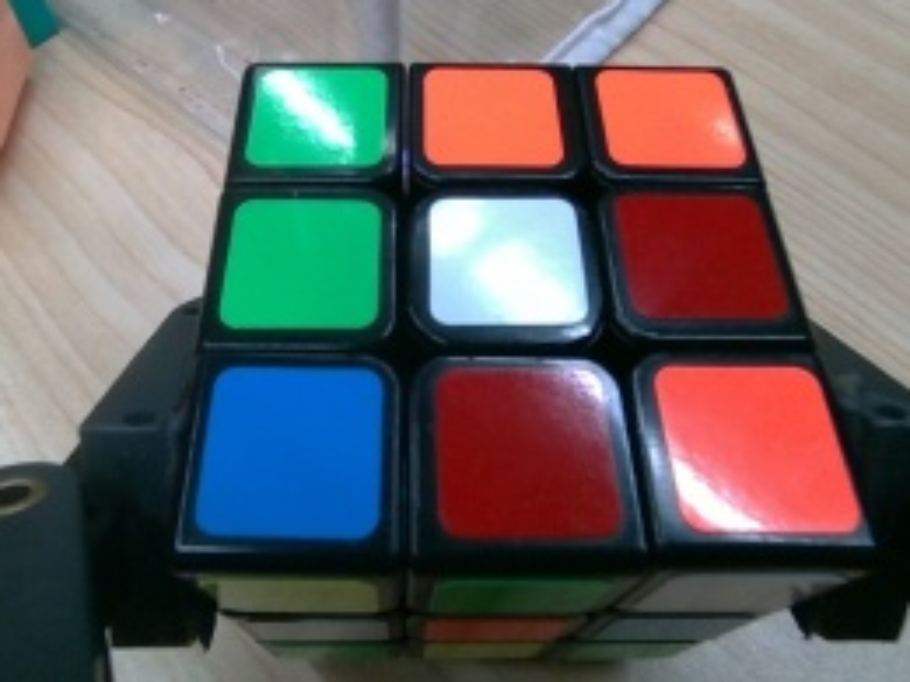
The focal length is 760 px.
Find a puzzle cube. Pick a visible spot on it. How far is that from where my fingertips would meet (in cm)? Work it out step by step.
Where the fingertips would meet: pixel (468, 328), depth ≈ 11.2 cm
Puzzle cube: pixel (523, 302), depth ≈ 7.2 cm
Forward = object depth − fingertip depth = 7.2 − 11.2 = -4.0 cm
Right of the fingertips ≈ 0.2 cm
Down from the fingertips ≈ -0.5 cm
Total distance = √(forward² + right² + down²) = √((-4.0)² + 0.2² + (-0.5)²) = 4.0 cm
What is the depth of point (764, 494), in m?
0.061
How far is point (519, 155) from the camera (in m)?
0.082
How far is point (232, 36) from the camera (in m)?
0.193
